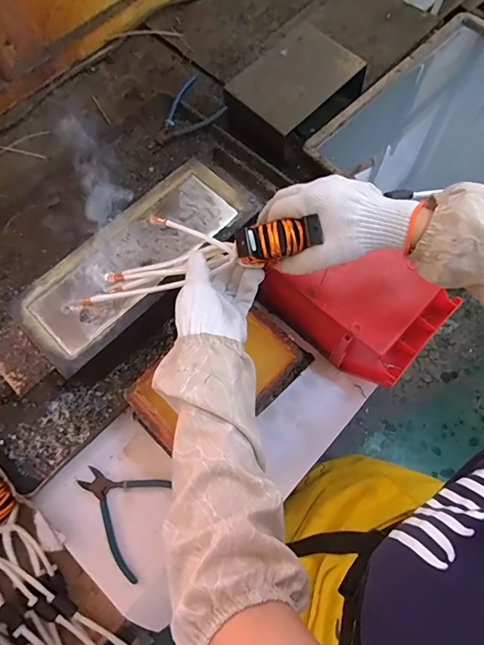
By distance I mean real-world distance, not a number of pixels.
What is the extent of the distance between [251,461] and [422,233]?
256 mm

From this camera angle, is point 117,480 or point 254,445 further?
point 117,480

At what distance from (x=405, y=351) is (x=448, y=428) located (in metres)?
0.94

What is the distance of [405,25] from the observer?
825 millimetres

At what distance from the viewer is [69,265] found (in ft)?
1.88

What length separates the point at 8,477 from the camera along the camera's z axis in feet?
1.74

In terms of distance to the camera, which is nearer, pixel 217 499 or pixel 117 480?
pixel 217 499

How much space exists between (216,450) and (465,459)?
4.022ft

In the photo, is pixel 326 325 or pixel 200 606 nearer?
pixel 200 606

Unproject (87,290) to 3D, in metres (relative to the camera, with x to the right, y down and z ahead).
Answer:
(-0.203, -0.041, 0.563)

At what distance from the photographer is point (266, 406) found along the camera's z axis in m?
0.57

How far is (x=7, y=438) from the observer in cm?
58.3

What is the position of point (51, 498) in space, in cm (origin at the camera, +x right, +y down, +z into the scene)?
(-24.0, 22.4, 53.8)

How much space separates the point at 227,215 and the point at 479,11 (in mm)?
1908

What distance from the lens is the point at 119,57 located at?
2.796ft

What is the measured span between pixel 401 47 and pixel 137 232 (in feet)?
2.15

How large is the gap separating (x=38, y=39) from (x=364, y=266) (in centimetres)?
75.1

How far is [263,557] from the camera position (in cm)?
30.7

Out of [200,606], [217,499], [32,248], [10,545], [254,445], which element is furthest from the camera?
[32,248]

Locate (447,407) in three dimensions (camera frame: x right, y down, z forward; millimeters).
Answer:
(668, 277, 1310)

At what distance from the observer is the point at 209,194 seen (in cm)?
60.9

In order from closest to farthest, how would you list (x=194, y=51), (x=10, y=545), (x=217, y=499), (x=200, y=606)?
(x=200, y=606) → (x=217, y=499) → (x=10, y=545) → (x=194, y=51)

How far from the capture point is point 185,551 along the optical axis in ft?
1.00
